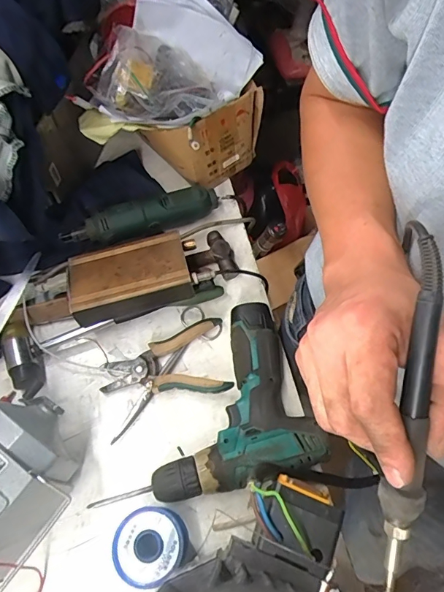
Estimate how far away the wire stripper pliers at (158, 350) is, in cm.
51.1
